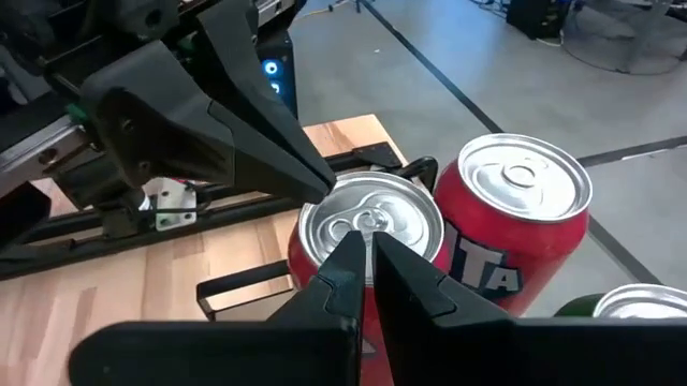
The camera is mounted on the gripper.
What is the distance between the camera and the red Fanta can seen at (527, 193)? 0.14m
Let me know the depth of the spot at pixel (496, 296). 0.16m
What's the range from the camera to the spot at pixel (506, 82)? 2.37m
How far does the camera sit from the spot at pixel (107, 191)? 0.39m
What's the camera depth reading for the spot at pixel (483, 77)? 2.42m
